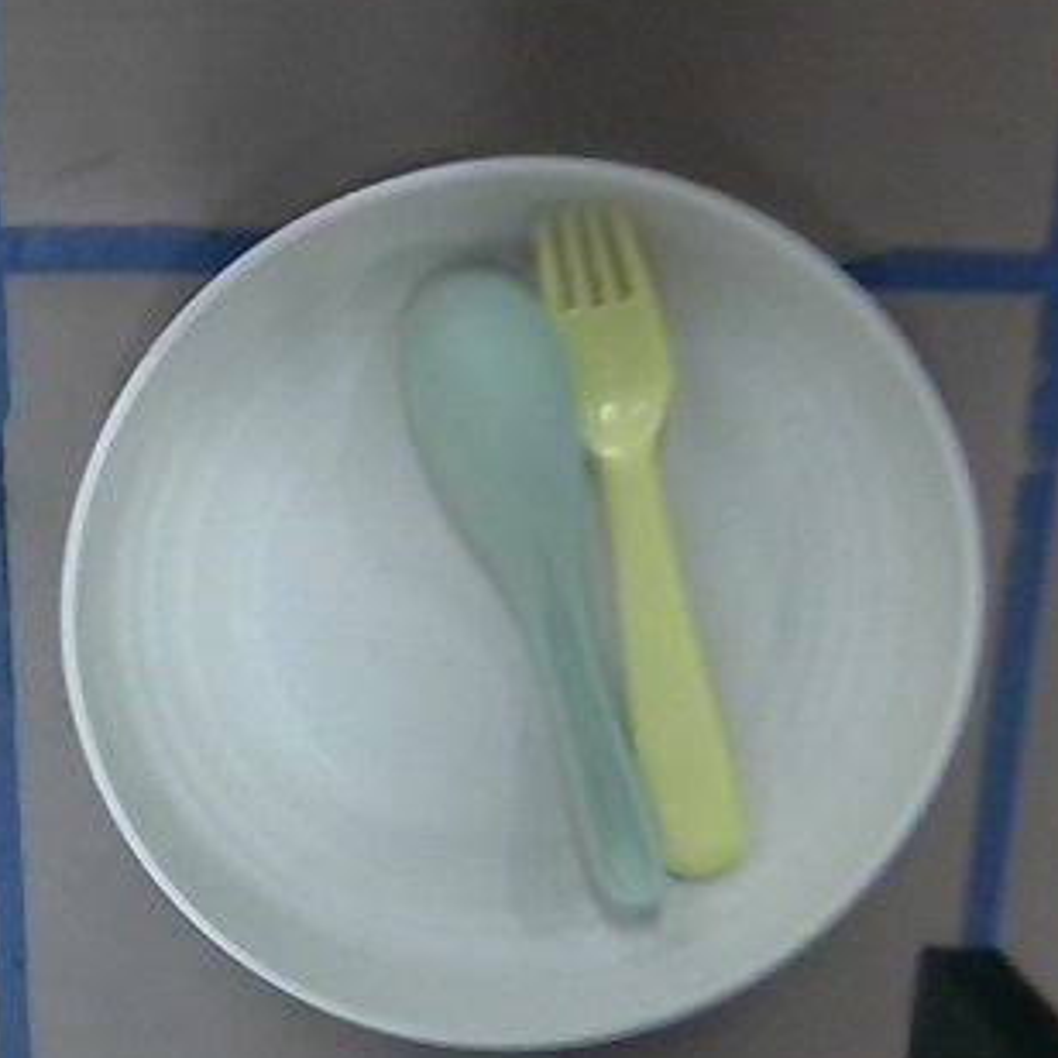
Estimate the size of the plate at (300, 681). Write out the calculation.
True span ≈ 19.9 cm
Edges: (63, 602), (980, 602)
Span in pixels = 980 − 63 = 917 px
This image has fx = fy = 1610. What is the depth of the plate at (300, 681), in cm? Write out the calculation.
Distance = focal length × true span ÷ span in pixels = 1610 × 19.9 ÷ 917 = 34.9 cm
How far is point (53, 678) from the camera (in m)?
0.37
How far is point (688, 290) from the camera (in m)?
0.34
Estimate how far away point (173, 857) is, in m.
0.35
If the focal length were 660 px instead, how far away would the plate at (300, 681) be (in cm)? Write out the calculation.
Distance = focal length × true span ÷ span in pixels = 660 × 19.9 ÷ 917 = 14.3 cm
